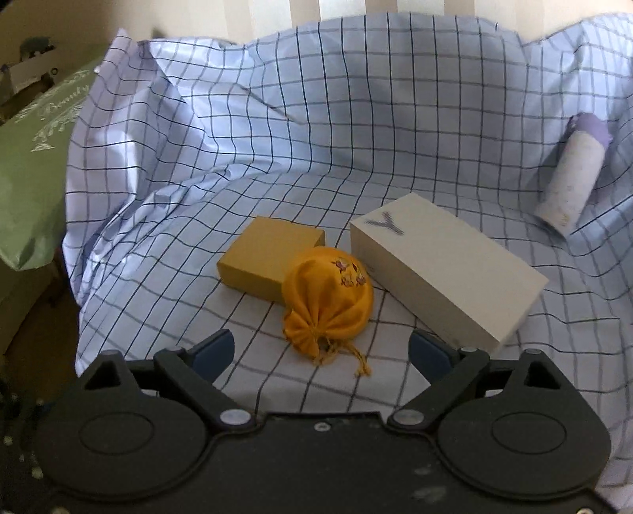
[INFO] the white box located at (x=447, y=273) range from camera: 224 mm
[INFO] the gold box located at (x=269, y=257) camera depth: 282 mm
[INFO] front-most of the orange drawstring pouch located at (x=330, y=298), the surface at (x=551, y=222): the orange drawstring pouch located at (x=330, y=298)
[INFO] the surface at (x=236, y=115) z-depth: 421 mm
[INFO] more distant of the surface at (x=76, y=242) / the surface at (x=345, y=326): the surface at (x=76, y=242)
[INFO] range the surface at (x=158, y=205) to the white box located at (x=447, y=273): 391 mm
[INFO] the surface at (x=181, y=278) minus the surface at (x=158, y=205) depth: -70 mm
